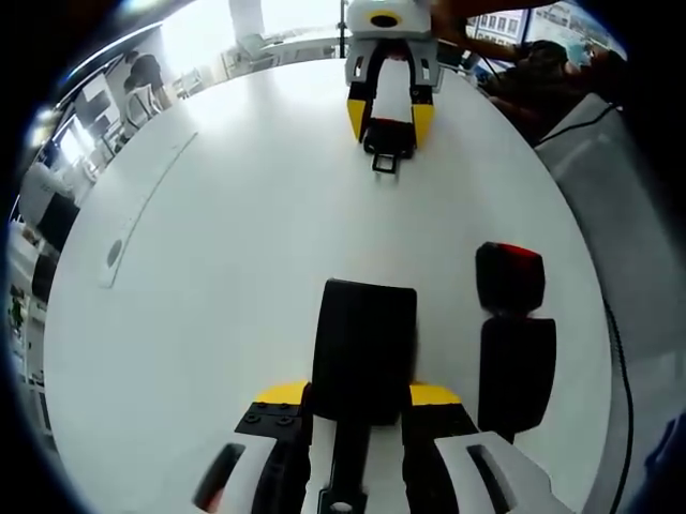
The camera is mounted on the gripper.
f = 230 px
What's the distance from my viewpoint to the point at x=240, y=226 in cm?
Maybe 17.2 centimeters.
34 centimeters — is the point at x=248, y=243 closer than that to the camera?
Yes
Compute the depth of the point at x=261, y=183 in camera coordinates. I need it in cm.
Estimated at 19.2 centimeters.
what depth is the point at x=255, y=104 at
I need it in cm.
About 28.9 centimeters from the camera.
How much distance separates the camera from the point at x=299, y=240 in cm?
It's roughly 16.4 centimeters from the lens.
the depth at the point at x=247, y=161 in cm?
It's 21.1 centimeters away.
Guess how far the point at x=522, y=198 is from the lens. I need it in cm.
It's roughly 18.5 centimeters from the lens.
